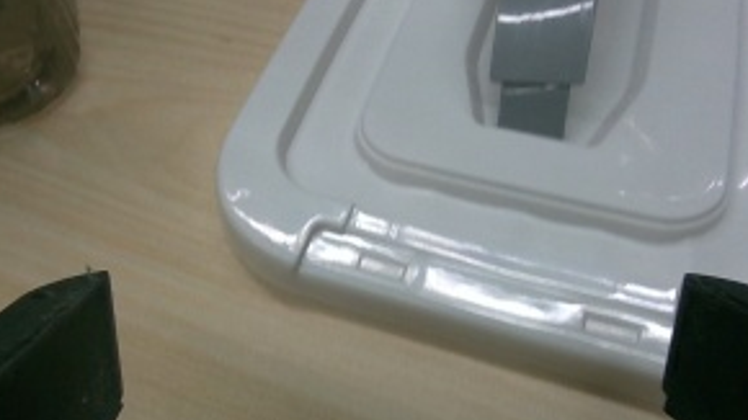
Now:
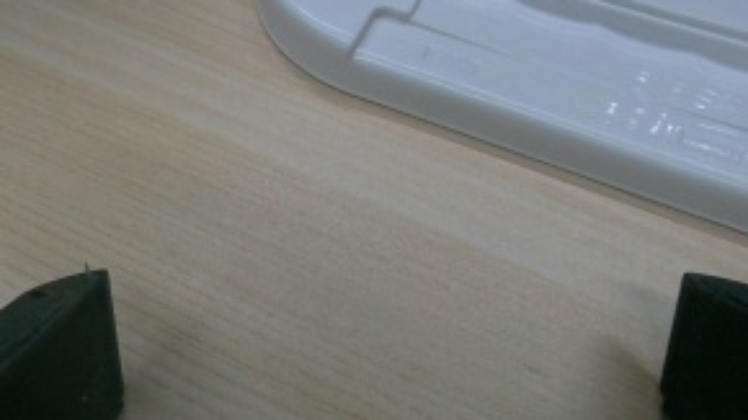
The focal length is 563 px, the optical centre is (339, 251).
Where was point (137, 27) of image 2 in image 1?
[121, 245]
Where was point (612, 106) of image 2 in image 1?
[524, 297]
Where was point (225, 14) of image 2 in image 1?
[194, 225]
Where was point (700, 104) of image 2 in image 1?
[601, 286]
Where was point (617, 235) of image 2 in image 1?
[541, 414]
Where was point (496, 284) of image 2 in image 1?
out of view
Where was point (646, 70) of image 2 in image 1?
[553, 255]
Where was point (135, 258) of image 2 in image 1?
out of view
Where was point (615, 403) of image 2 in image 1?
out of view
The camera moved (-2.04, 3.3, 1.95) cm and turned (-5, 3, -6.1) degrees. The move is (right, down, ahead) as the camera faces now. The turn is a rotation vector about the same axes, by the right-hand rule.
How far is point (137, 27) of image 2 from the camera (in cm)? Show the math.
Same point in image 1: (121, 245)
Lens distortion: small
Without the rotation = (121, 245) rotated by (5, -3, 6.1) degrees = (89, 170)
Shift in y = 170 − 27 = 143 px
Pixels from centre = 170 − 251 = -81 px
Depth = (focal length × move down − pixels from centre × move ahead) / shift = (563 × 3.3 − (-81) × 1.95) / 143 = (1857.9 − (-157.95)) / 143 = 2015.85 / 143 = 14.1 cm
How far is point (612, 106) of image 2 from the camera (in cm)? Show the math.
Same point in image 1: (524, 297)
Lens distortion: small
Without the rotation = (524, 297) rotated by (5, -3, 6.1) degrees = (488, 265)
Shift in y = 265 − 106 = 159 px
Pixels from centre = 265 − 251 = 14 px
Depth = (focal length × move down − pixels from centre × move ahead) / shift = (563 × 3.3 − 14 × 1.95) / 159 = (1857.9 − 27.3) / 159 = 1830.6 / 159 = 11.5 cm
